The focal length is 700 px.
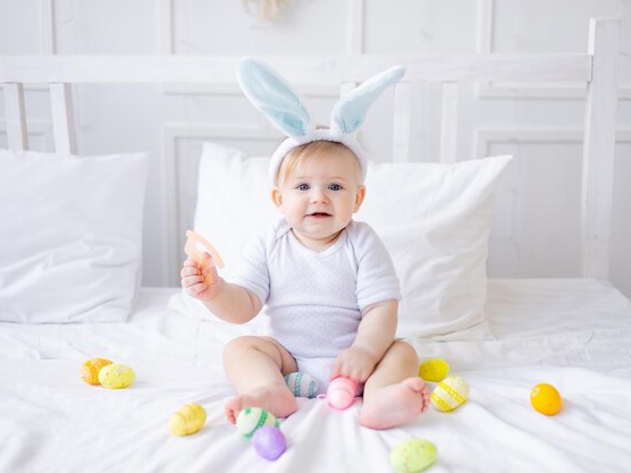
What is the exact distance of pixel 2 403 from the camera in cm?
97

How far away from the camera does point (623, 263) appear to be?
7.04 ft

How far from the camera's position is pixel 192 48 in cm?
203

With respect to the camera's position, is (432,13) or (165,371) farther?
(432,13)

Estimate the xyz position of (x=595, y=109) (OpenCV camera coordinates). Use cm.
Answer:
(64, -29, 161)

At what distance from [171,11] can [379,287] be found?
127 centimetres

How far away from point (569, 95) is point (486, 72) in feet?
1.74

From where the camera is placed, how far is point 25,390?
101cm

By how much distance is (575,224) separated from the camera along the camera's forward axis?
212 centimetres

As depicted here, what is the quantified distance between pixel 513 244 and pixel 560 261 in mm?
156

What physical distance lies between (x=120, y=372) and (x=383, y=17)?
1.34 meters

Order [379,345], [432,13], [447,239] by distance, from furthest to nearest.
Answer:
[432,13] → [447,239] → [379,345]

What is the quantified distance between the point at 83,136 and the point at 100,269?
76 centimetres

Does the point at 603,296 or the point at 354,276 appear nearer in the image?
the point at 354,276

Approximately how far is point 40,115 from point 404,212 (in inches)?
49.0

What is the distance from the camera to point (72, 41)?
6.74ft

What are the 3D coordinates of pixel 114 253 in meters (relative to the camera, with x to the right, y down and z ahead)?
(-0.43, 0.04, 1.50)

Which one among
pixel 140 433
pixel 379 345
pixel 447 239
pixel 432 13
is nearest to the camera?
pixel 140 433

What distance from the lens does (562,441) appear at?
84 cm

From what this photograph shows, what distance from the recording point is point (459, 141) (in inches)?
80.6

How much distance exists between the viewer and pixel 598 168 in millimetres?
1627

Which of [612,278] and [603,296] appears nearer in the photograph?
[603,296]

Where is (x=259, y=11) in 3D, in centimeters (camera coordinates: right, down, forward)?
(-16, -63, 198)
